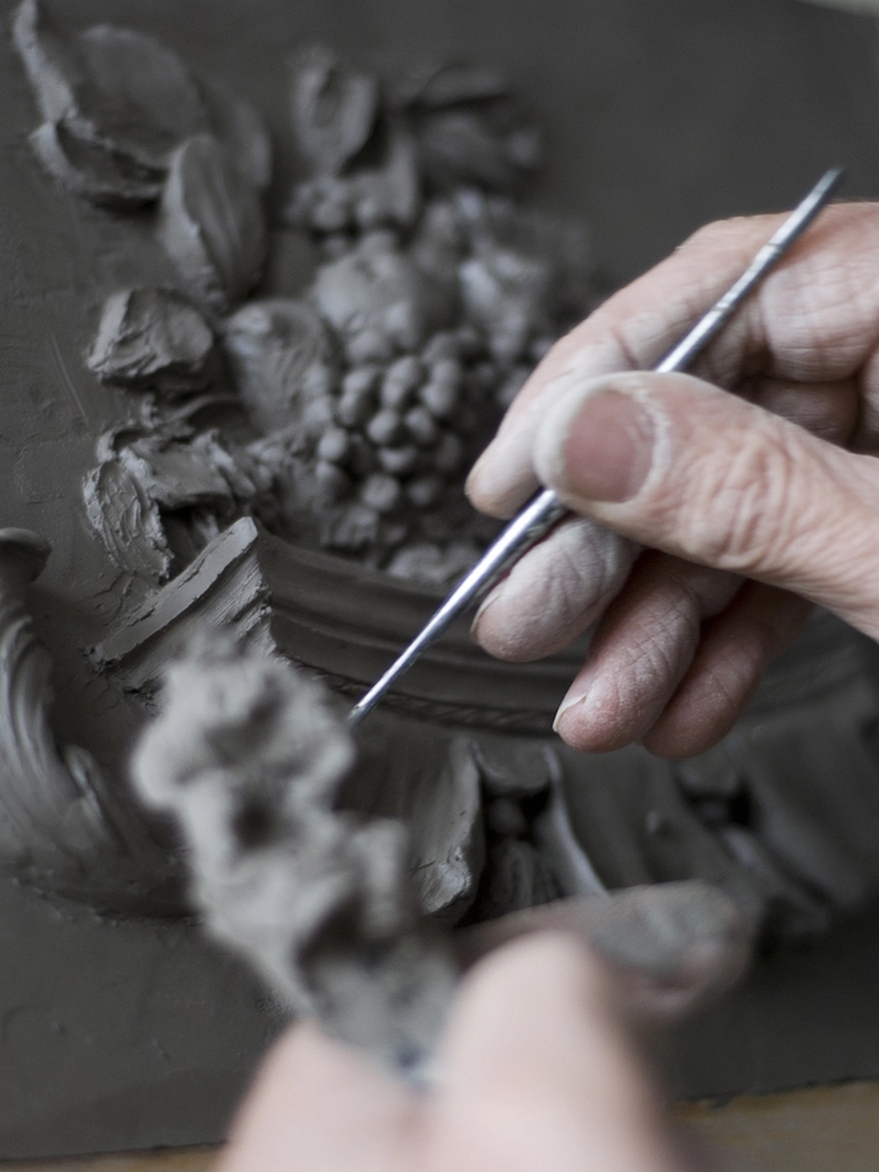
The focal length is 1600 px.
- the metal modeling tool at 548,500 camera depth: 233 millimetres
